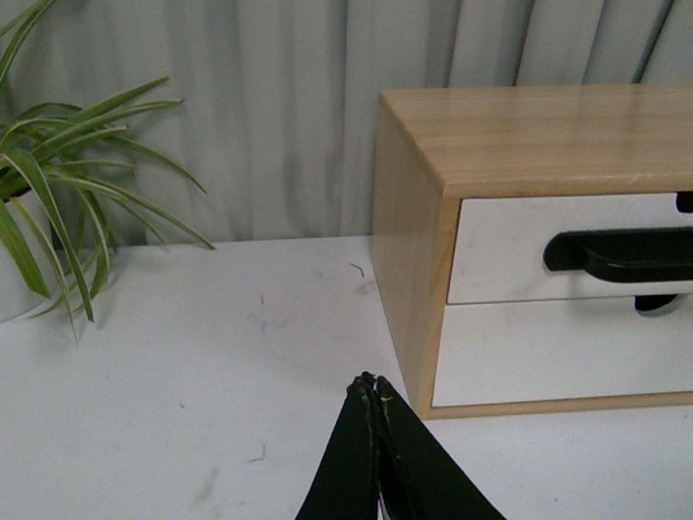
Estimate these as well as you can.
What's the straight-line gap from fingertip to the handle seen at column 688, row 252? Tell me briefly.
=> 320 mm.
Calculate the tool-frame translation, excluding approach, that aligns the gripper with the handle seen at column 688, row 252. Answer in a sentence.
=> The gripper should go 230 mm to the right and 85 mm down.
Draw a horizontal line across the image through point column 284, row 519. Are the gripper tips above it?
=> Yes.
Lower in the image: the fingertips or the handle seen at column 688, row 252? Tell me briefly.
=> The fingertips are lower in the image.
